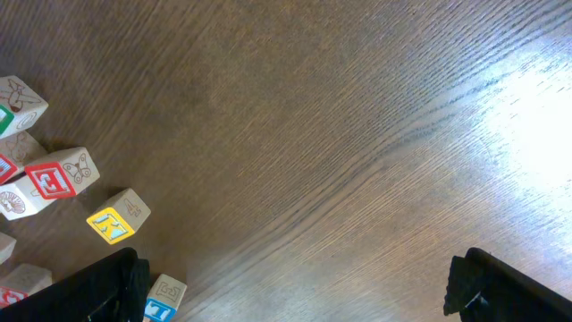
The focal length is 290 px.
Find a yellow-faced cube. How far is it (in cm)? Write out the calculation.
Pixel: (116, 222)
Edges: (106, 202), (134, 232)
Apparent span = sqrt((134 - 106)^2 + (232 - 202)^2) = 41 px
True span ≈ 3.3 cm
Distance = focal length * true span / apparent span = 290 * 3.3 / 41 = 23.3 cm
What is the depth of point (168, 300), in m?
0.283
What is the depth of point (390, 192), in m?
0.246
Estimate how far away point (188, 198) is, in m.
0.259
